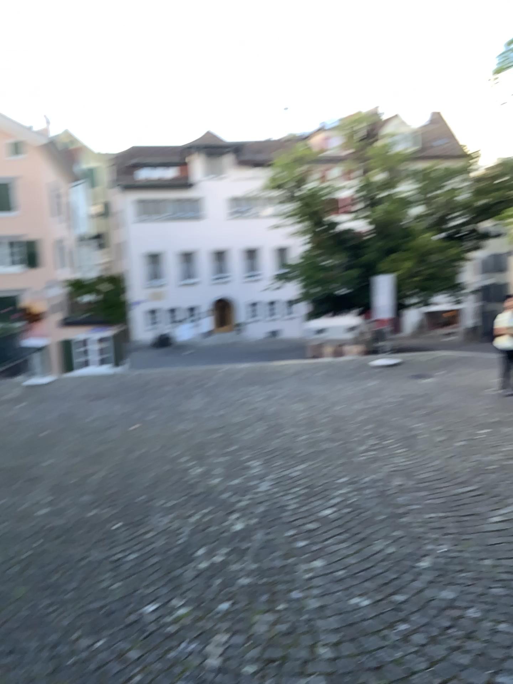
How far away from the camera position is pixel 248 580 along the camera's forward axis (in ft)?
9.39

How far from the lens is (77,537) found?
12.0 feet

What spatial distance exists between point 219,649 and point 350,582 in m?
0.78

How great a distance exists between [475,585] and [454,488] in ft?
4.94

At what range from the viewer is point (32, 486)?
490 centimetres

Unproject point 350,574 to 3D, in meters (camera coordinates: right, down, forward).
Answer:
(0.47, 1.20, 2.86)

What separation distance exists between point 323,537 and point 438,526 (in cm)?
70

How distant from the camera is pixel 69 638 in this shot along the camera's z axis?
245 cm

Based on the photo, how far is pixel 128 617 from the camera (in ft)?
8.52

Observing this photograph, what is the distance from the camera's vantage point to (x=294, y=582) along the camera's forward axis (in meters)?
2.80

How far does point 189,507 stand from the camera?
408 centimetres

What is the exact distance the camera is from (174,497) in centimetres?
435

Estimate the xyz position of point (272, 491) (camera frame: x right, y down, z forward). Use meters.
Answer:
(0.13, 1.19, 4.35)

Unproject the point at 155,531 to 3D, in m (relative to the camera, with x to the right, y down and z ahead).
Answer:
(-0.64, 1.26, 3.65)

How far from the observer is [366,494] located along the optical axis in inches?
163
